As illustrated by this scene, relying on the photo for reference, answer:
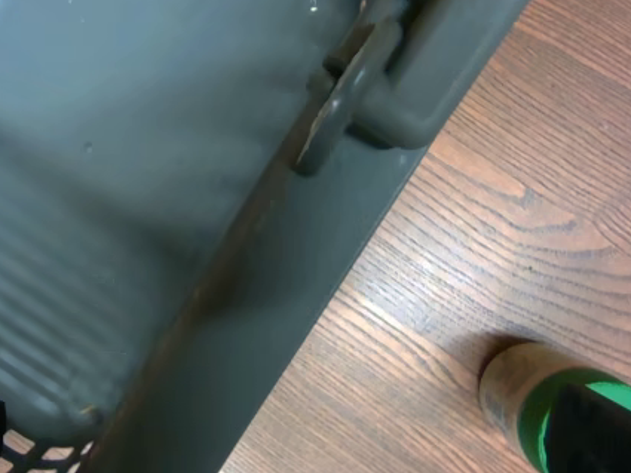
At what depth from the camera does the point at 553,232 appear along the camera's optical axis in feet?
1.12

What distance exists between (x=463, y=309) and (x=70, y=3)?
33.2 cm

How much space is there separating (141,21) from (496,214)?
0.27 meters

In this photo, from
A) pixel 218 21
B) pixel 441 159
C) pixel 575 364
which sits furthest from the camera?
pixel 441 159

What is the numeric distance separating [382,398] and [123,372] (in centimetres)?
17.9

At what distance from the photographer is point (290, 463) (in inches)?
13.39

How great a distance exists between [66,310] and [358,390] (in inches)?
8.24

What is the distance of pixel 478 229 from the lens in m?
0.34

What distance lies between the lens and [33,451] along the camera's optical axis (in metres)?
0.29

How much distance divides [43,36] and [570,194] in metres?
0.36

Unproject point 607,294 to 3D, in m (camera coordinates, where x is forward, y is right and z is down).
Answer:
(0.344, 0.193, 0.039)

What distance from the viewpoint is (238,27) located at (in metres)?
0.31

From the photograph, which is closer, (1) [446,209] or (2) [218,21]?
(2) [218,21]

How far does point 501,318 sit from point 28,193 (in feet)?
1.08

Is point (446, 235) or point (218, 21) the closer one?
point (218, 21)

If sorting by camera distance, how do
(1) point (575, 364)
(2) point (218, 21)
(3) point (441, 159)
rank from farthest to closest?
(3) point (441, 159) → (2) point (218, 21) → (1) point (575, 364)

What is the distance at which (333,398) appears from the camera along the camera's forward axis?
340 millimetres

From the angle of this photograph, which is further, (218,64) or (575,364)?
(218,64)

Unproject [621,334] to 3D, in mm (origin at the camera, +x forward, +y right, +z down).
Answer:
(345, 203, 66)

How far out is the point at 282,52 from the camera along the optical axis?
12.24 inches

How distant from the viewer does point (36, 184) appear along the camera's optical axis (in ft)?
1.00

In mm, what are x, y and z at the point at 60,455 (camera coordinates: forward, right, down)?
(308, -175, 151)

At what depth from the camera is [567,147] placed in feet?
1.12
